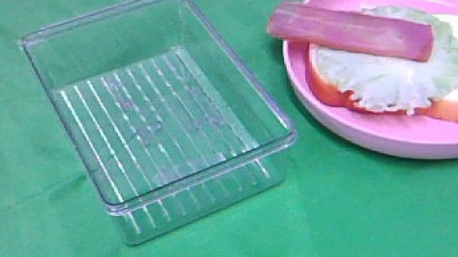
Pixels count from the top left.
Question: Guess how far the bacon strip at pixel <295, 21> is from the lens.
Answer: 51.4 cm, roughly.

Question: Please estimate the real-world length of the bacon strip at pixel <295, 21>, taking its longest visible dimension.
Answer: Roughly 12.4 cm.

